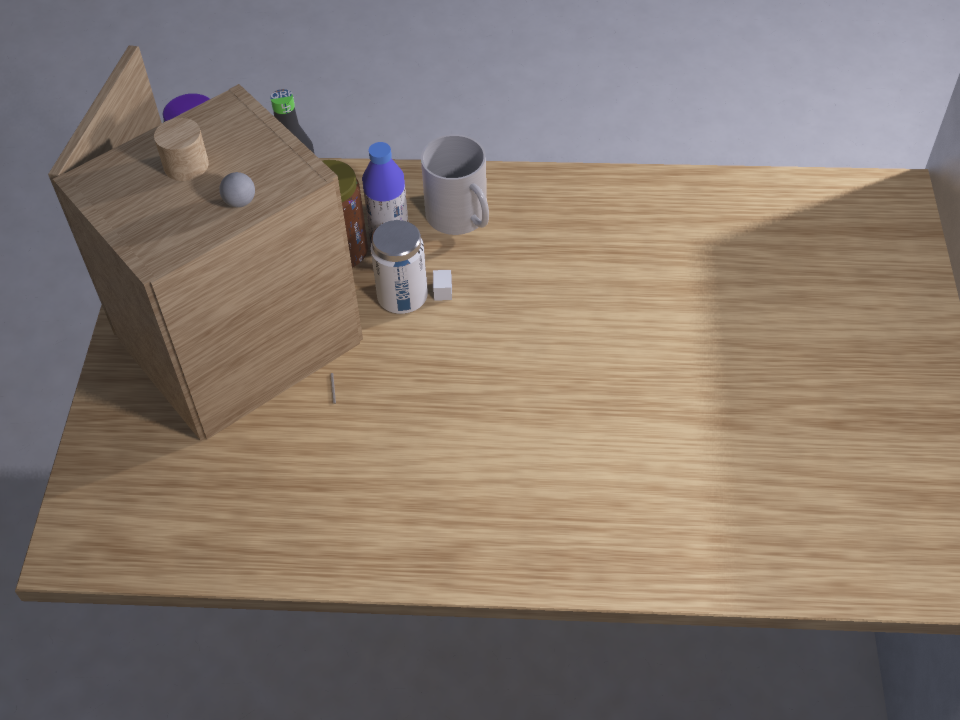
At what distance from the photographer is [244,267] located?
144.0 centimetres

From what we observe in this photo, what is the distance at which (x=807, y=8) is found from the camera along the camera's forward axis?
3.11 m

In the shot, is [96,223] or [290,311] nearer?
[96,223]

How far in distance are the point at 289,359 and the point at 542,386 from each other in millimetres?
333

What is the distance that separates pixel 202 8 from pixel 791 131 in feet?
4.92

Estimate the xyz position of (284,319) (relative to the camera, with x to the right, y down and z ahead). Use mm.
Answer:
(-244, -51, 1550)

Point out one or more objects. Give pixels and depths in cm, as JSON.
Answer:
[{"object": "cylinder", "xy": [181, 149], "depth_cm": 141.4}, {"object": "mug", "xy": [455, 195], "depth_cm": 174.6}]

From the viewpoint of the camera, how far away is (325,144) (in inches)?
112.11

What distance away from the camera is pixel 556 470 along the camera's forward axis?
1.56m

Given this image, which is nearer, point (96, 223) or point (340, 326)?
point (96, 223)

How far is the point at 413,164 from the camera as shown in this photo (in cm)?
190.0

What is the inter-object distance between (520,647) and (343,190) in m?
0.87

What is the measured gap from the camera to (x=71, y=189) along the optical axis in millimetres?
1446

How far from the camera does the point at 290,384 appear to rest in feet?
5.40

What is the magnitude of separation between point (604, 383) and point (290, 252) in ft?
1.49

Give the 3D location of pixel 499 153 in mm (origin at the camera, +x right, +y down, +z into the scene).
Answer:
(44, -468, 2817)

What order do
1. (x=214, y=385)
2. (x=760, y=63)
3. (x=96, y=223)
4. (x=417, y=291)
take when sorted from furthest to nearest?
1. (x=760, y=63)
2. (x=417, y=291)
3. (x=214, y=385)
4. (x=96, y=223)

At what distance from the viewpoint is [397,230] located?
165.0 cm
